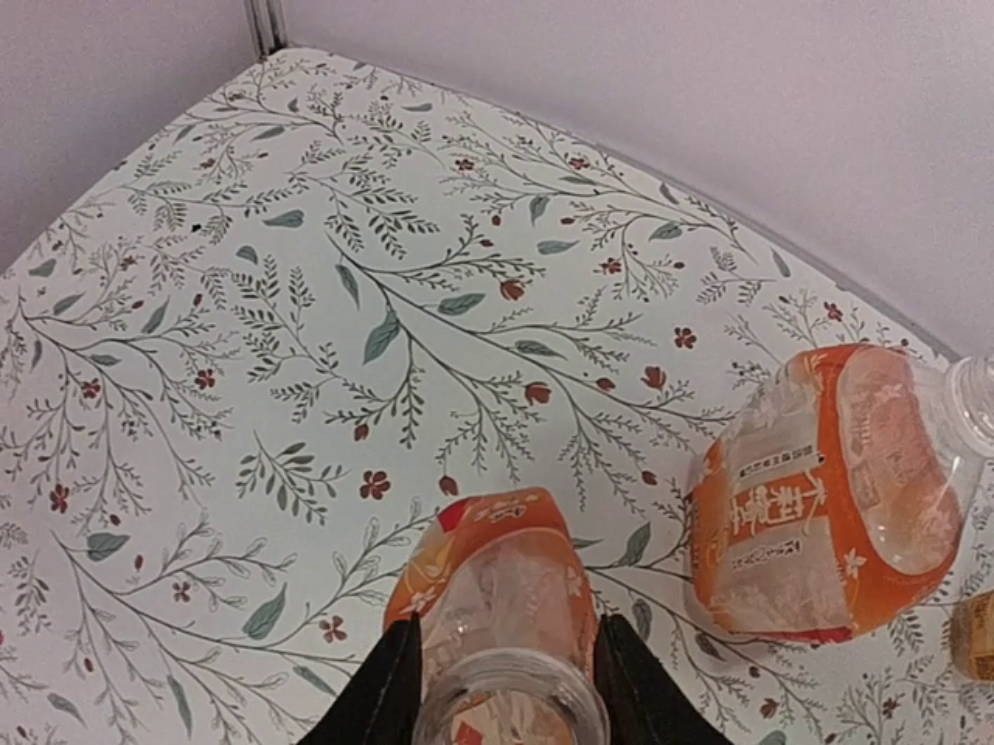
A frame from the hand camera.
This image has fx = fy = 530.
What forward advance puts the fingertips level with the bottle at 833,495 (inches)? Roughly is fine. about 2 in
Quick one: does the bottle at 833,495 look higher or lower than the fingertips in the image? higher
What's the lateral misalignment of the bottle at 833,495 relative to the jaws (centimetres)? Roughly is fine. right 11 cm
